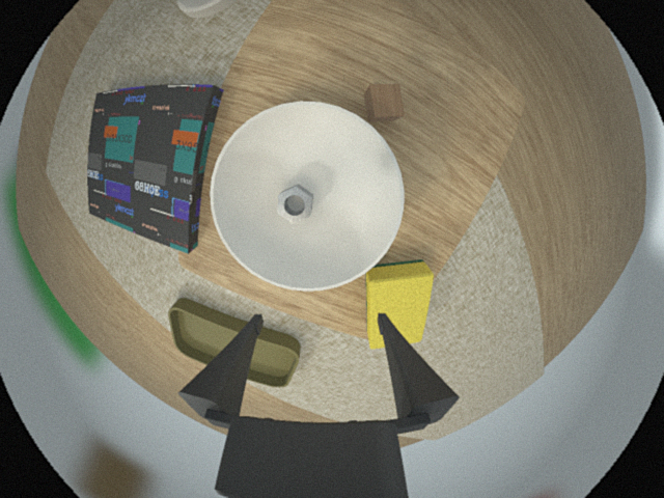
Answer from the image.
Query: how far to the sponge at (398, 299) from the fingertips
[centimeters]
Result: Roughly 11.2 cm.
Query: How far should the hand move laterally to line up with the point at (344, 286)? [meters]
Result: Right 0.026 m.
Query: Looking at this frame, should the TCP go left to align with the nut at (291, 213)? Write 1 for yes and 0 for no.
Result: 1
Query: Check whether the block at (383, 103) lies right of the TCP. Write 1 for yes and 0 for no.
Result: 1
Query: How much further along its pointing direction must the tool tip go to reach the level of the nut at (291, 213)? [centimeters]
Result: Roughly 8.7 cm.
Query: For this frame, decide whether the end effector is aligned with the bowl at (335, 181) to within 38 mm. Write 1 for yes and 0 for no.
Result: 0
